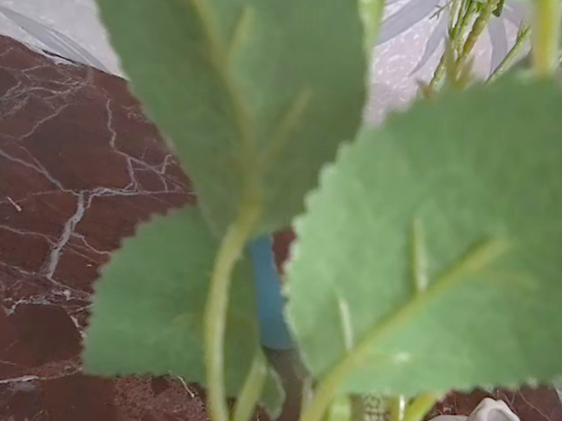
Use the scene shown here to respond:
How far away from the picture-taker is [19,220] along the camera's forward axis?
0.444 metres

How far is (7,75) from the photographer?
0.510m

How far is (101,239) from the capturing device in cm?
47.5

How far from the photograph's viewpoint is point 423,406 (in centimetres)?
7.8

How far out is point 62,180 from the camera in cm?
48.5

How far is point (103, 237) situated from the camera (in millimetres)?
478

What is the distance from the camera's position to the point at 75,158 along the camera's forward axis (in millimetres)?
506

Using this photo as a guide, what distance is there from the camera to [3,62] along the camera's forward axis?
0.515 meters

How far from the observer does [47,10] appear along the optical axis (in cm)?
55.0

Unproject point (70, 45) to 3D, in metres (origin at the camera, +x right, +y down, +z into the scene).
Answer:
(-0.184, -0.135, 0.570)
